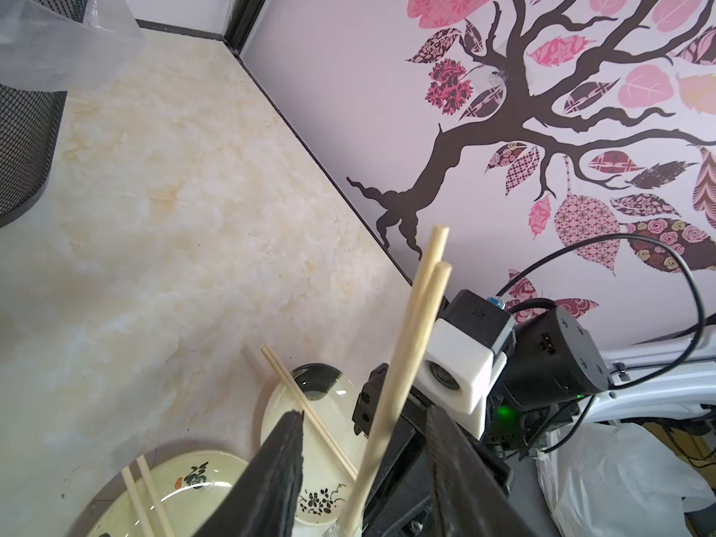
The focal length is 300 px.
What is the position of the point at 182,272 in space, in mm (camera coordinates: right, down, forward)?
(-200, 4, 347)

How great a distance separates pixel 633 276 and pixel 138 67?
35.12 inches

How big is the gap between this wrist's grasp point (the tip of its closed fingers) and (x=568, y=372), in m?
0.173

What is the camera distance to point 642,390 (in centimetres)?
28.2

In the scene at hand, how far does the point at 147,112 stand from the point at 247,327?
313 millimetres

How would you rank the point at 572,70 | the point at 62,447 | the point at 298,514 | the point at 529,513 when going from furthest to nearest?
the point at 529,513 > the point at 572,70 > the point at 298,514 > the point at 62,447

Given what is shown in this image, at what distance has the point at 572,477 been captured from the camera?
0.602 m

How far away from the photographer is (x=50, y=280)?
26.6 cm

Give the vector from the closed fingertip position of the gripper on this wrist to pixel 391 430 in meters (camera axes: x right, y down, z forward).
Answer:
(0.010, 0.004, 0.006)

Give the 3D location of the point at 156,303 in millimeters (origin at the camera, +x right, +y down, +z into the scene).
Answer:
(-209, 34, 316)

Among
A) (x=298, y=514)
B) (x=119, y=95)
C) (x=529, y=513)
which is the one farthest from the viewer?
(x=529, y=513)

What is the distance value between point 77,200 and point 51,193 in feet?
0.063

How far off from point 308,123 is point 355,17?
21.8 centimetres

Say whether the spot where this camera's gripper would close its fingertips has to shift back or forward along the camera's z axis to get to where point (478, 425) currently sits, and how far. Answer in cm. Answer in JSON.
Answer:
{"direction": "forward", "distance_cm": 8.0}

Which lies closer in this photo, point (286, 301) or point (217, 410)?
point (217, 410)

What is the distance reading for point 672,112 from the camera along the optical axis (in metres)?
0.439

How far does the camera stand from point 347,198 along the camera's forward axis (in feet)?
2.395

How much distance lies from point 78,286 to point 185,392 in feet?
0.437

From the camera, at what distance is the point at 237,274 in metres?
0.394

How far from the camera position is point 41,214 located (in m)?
0.282

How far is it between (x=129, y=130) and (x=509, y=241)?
2.171 feet

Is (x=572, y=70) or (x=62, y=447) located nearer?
(x=62, y=447)

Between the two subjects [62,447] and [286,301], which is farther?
[286,301]

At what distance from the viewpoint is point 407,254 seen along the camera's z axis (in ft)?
2.409

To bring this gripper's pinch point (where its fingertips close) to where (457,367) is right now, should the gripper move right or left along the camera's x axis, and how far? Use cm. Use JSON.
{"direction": "right", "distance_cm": 4.4}

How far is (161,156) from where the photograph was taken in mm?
396

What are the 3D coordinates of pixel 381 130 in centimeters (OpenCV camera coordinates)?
(5.0, -27.7, 63.3)
